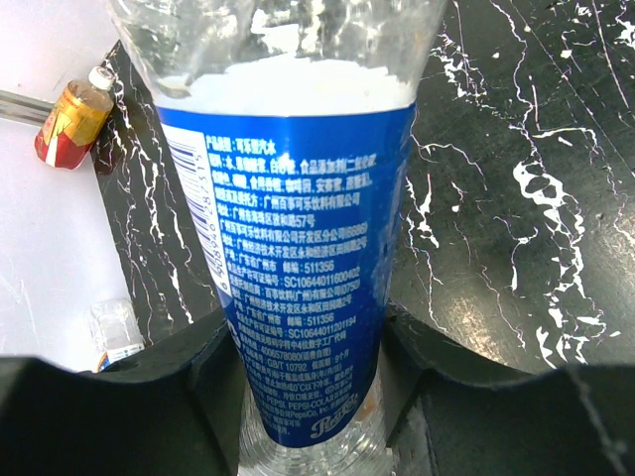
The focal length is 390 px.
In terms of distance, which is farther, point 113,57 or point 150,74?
point 113,57

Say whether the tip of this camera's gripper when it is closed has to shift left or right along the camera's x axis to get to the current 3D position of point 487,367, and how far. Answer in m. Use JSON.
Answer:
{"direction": "right", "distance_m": 0.033}

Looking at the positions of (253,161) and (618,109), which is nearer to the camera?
(253,161)

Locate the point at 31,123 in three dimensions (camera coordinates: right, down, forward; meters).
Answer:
(-0.485, -0.199, 0.645)

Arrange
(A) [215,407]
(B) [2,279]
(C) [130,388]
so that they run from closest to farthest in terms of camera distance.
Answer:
(C) [130,388]
(A) [215,407]
(B) [2,279]

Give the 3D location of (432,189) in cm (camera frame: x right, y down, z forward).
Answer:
(9.9, -4.5, 33.7)

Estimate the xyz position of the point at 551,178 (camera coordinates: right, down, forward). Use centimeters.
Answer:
(17.4, -4.8, 28.8)

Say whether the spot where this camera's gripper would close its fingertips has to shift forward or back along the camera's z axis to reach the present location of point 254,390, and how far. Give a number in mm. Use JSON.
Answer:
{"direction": "back", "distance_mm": 50}

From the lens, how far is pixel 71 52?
1.974 ft

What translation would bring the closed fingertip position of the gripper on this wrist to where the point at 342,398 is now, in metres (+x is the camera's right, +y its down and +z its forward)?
(0.008, 0.019, -0.054)

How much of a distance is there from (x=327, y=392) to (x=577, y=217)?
0.887 feet

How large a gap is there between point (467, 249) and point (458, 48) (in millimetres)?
171

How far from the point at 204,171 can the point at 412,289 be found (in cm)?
30.3

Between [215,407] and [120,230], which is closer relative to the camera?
[215,407]

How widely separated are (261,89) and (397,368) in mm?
71

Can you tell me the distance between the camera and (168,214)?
0.536 m

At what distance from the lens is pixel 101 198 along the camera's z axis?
0.636 m

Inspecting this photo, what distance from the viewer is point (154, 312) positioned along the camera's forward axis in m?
0.551

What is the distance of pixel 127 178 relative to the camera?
0.592m

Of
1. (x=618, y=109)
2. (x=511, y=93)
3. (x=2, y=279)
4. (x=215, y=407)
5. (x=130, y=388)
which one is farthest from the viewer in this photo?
(x=2, y=279)

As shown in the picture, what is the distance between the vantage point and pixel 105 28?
1.936 feet

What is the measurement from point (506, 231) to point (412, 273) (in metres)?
0.085

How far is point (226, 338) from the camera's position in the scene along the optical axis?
9.3cm

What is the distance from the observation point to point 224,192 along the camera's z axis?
0.217ft

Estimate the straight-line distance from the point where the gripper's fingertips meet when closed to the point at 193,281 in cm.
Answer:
39.2

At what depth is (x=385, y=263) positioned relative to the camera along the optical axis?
83 millimetres

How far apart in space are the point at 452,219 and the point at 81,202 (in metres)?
0.596
